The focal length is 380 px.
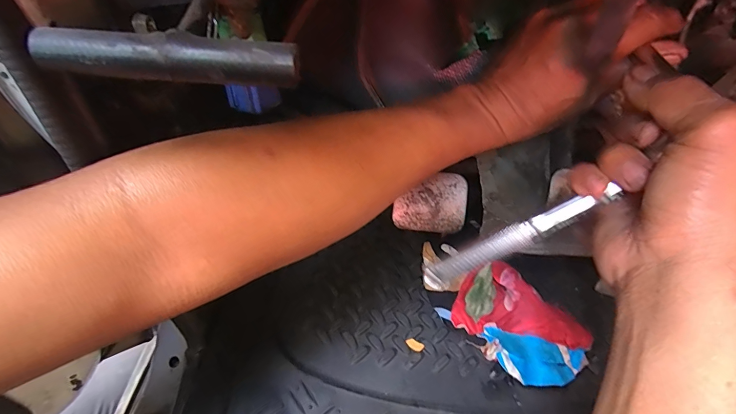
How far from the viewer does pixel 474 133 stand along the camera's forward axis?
26.9 cm

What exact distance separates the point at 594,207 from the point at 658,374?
9.4cm

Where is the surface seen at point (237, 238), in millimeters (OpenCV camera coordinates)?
(-63, 15, 183)

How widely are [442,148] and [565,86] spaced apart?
0.09 m

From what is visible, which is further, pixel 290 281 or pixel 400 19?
pixel 290 281

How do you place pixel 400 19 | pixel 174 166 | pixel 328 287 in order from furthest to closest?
pixel 328 287, pixel 400 19, pixel 174 166

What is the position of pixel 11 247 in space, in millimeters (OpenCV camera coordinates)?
(-130, 15, 137)

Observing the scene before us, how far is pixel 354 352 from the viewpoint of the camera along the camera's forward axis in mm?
365

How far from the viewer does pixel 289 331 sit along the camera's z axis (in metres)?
0.36

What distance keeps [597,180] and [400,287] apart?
9.74 inches

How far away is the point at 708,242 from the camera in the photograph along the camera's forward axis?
0.15m

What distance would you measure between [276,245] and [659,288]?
176 millimetres

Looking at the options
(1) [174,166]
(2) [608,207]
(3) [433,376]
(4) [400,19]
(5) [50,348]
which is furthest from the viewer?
(3) [433,376]

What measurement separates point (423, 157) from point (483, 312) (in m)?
0.19

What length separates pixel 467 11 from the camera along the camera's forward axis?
1.350ft

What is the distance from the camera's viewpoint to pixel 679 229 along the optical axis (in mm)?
161

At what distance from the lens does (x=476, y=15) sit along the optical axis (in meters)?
0.42

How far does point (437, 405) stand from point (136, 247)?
28.6cm

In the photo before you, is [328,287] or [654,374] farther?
[328,287]

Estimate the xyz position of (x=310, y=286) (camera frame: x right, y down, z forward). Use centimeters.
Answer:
(-5.9, 8.2, 38.8)

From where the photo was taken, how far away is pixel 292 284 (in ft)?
1.25

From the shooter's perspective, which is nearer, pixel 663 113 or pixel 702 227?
pixel 702 227

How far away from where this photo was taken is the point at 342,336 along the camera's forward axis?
0.37 meters
